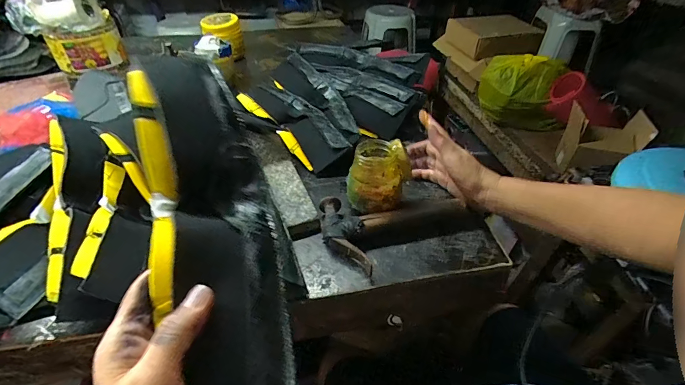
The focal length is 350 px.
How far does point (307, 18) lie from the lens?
6.294ft

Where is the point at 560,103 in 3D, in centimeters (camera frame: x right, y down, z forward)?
(61.4, -25.0, 99.7)

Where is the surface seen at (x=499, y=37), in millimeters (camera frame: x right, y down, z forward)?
(505, -501, 1143)

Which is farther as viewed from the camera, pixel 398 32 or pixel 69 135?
pixel 398 32

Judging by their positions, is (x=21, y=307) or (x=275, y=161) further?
(x=275, y=161)

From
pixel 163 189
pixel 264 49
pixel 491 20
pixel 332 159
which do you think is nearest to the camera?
pixel 163 189

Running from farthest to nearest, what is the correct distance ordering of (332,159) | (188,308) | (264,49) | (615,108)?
1. (615,108)
2. (264,49)
3. (332,159)
4. (188,308)

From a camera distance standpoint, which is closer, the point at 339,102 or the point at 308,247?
the point at 308,247

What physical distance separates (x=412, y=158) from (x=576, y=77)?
761 mm

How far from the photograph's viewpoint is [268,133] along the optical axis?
61.1cm

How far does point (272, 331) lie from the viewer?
219 millimetres

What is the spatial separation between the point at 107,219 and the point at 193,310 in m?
0.218

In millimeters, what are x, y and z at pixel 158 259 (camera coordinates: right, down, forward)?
(-119, 43, 230)

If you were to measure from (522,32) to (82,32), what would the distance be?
48.41 inches

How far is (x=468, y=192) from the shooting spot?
1.445 ft

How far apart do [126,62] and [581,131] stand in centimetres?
113.7

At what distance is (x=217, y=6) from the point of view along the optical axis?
226.5 cm

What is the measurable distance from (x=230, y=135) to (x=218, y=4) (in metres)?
2.369

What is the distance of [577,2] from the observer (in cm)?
168.9

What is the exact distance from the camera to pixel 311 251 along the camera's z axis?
434 mm

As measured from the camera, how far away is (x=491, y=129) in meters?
1.190

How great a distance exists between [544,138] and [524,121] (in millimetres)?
81

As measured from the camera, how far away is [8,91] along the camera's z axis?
2.515 ft
